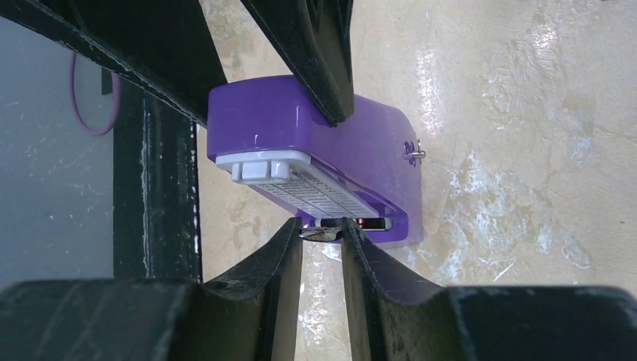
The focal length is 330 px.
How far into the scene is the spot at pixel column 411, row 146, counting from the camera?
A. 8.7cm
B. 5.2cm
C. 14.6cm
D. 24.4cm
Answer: D.
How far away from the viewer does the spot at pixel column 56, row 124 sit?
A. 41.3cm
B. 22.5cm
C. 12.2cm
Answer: A.
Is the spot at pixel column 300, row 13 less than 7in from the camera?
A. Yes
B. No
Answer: A.
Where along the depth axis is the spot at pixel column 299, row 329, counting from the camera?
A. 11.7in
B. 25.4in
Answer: A.
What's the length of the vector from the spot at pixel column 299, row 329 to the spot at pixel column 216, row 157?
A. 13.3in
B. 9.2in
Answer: B.
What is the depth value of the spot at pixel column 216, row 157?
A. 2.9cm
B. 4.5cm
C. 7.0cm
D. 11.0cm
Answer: D.
